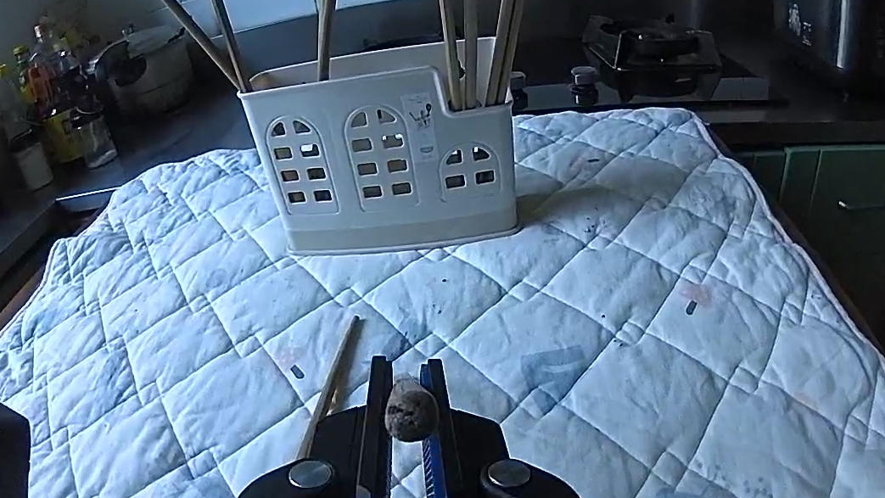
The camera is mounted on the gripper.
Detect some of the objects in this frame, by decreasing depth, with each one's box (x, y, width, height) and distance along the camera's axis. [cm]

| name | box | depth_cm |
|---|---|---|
| black gas stove | [511, 16, 275, 98] | 77.7 |
| white plastic utensil holder | [239, 43, 278, 212] | 37.1 |

